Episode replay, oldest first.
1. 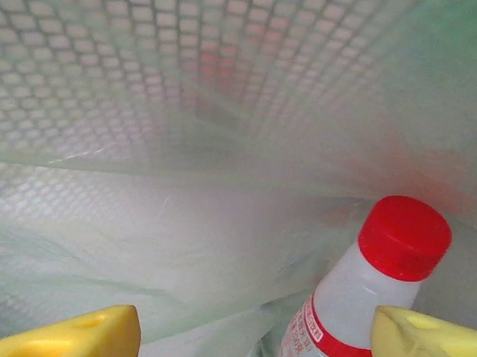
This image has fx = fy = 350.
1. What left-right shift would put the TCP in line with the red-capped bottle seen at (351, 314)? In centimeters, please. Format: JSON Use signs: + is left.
{"left_cm": -4.3}
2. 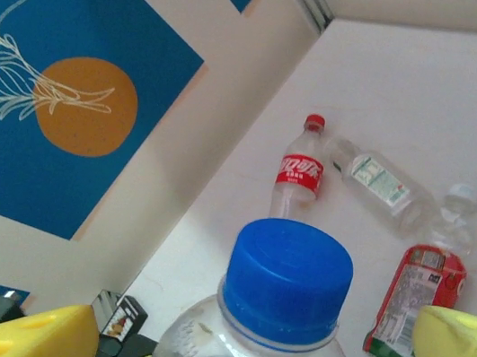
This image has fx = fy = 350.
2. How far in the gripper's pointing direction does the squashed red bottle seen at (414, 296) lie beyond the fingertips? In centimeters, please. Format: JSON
{"answer_cm": 18.6}
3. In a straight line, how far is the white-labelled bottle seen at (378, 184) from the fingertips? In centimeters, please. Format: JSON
{"answer_cm": 35.0}
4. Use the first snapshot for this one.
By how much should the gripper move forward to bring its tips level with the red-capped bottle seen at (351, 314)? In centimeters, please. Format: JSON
{"answer_cm": 4.7}
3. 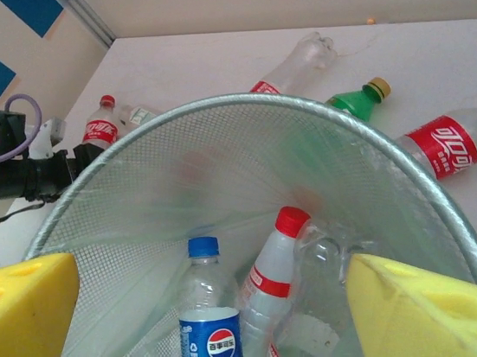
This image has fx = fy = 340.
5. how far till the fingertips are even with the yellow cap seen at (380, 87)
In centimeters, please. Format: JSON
{"answer_cm": 36.1}
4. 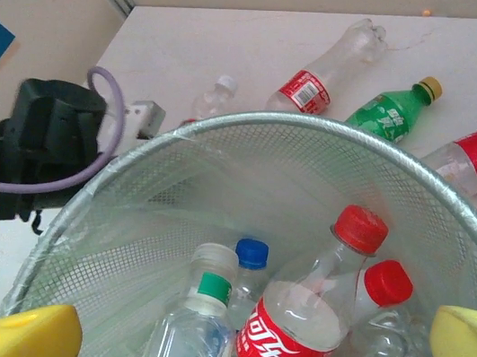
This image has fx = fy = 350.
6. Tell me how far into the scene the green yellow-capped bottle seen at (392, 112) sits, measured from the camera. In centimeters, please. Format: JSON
{"answer_cm": 40.8}
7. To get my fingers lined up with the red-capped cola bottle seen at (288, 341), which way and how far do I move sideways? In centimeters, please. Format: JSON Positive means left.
{"left_cm": -2.1}
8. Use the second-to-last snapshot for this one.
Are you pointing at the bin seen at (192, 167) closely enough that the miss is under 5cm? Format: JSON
{"answer": false}
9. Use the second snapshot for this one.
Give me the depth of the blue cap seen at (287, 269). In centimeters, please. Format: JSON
{"answer_cm": 8.1}
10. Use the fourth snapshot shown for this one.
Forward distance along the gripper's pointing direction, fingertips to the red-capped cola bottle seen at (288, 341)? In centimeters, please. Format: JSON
{"answer_cm": 8.6}
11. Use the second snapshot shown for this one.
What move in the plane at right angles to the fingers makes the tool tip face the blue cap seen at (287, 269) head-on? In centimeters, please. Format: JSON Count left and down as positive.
{"left_cm": -0.7, "down_cm": -2.1}
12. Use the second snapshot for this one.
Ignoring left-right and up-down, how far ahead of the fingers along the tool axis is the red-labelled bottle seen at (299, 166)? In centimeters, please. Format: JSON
{"answer_cm": 39.0}
